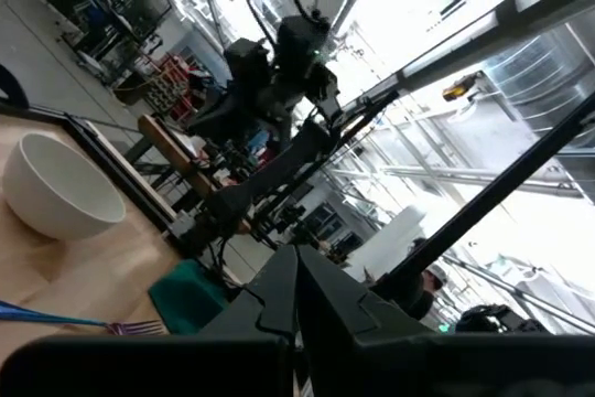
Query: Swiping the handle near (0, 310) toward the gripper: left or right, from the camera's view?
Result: Right.
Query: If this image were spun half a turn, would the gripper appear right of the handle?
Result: No.
